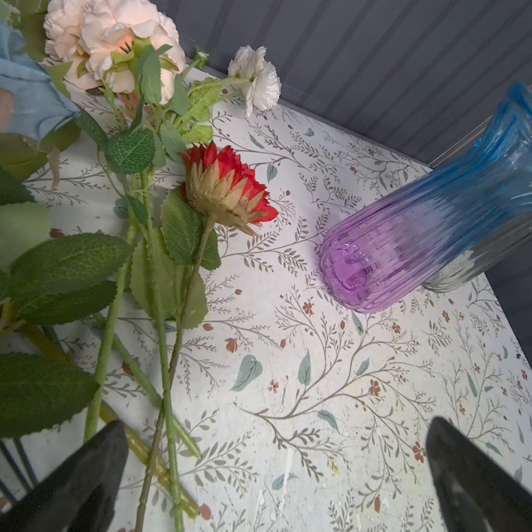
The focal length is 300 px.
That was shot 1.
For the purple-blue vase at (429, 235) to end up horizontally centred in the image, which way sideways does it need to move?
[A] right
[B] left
B
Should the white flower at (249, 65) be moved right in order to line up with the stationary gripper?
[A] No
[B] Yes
B
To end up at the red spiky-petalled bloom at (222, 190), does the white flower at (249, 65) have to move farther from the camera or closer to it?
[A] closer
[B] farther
A
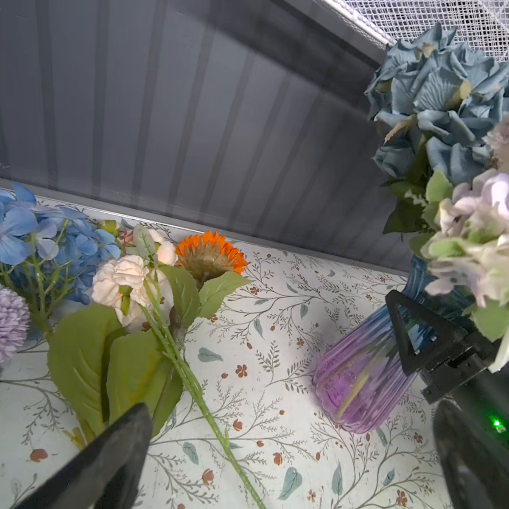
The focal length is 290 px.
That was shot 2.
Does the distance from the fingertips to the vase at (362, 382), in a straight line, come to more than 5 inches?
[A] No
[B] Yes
B
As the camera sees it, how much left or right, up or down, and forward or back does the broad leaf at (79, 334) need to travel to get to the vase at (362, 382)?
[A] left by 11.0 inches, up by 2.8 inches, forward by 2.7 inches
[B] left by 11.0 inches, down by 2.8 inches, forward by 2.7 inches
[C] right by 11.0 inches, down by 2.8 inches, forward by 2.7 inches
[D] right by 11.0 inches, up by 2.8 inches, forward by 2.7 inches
C
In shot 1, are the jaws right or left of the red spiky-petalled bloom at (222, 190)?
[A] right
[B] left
A
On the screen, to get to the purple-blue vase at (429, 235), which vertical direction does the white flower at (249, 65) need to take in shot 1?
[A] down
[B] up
A
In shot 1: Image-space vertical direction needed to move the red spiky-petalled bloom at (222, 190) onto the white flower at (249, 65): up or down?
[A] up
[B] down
A
